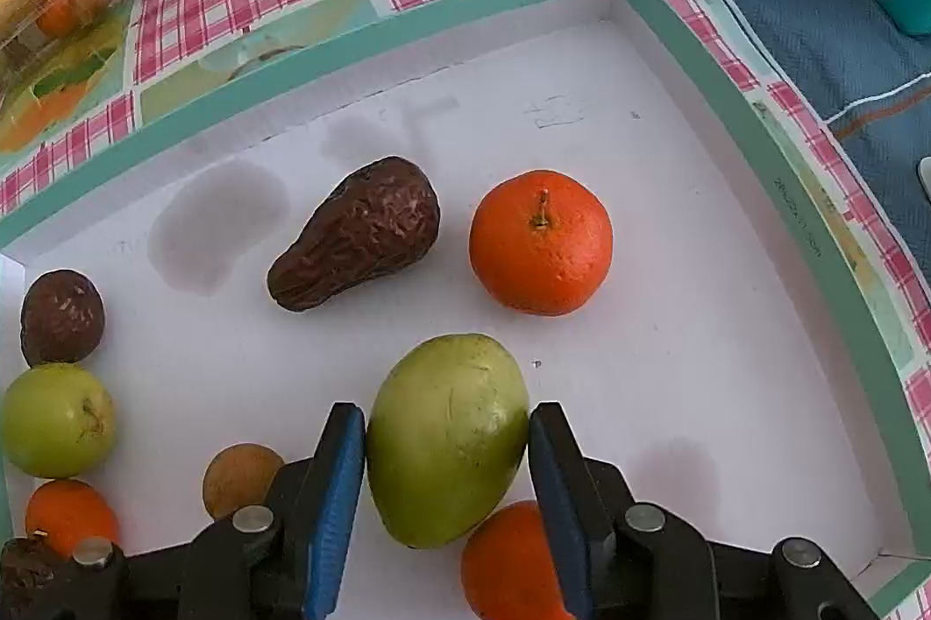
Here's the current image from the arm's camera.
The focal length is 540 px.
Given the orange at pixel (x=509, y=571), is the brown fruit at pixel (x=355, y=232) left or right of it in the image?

left

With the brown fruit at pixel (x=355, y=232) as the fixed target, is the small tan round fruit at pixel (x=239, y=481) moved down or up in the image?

up

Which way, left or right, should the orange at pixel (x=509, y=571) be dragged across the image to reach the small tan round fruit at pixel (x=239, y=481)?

left

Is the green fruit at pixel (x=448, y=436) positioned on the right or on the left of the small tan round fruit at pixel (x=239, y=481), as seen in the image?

right

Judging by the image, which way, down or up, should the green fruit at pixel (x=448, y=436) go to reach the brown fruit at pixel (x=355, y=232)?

up

